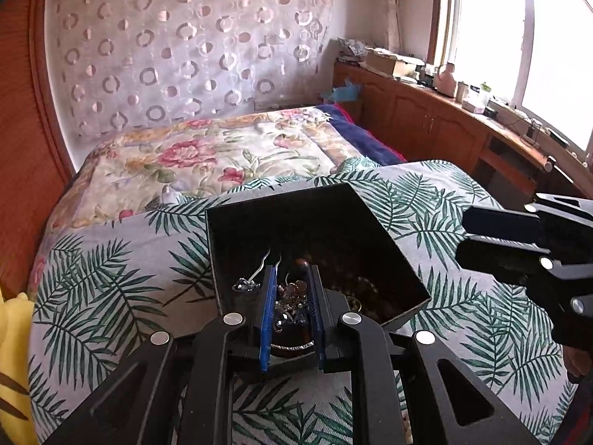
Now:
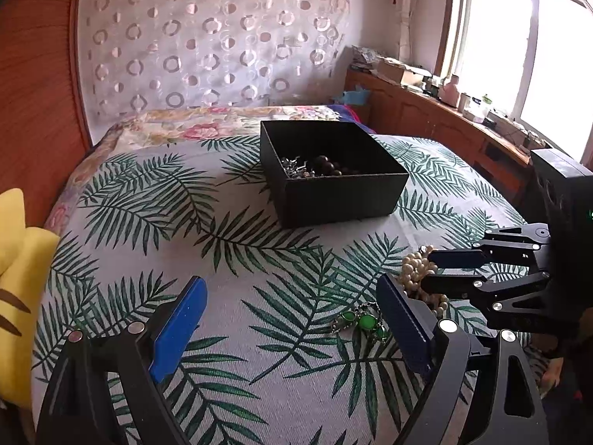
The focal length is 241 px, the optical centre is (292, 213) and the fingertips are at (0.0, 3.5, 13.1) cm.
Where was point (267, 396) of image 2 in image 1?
out of view
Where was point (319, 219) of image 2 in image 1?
[296, 368]
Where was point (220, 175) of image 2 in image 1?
[168, 284]
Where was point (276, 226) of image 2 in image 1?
[239, 380]
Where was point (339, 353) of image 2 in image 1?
out of view
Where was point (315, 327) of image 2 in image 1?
out of view
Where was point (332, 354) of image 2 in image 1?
out of view
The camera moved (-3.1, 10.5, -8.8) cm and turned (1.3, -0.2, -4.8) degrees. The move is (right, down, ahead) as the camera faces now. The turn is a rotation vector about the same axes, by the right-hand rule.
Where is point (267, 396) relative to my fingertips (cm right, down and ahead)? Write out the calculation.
Match in image 1: out of view, so can't triangulate
Depth by eye: about 11.4 cm
Right of the camera: about -1.5 cm
Down from the camera: about 11.1 cm
From the fingertips = (right, down, depth) - fingertips = (-1.5, 11.1, 11.4) - (0.0, 3.5, 13.1) = (-1.5, 7.6, -1.7) cm
Is that point where the fingertips would close? no
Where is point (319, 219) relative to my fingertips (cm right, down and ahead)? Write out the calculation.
Match in image 1: (296, 368)
Lens distortion: too large to triangulate
Depth by eye: about 22.5 cm
Right of the camera = (x - centre x) * depth / focal length = (319 - 292) * 22.5 / 241 = 2.5 cm
Down from the camera = (y - centre y) * depth / focal length = (219 - 213) * 22.5 / 241 = 0.6 cm
From the fingertips = (right, down, depth) - fingertips = (2.5, 0.6, 22.5) - (0.0, 3.5, 13.1) = (2.5, -2.9, 9.4) cm
Is that point where the fingertips would close? no
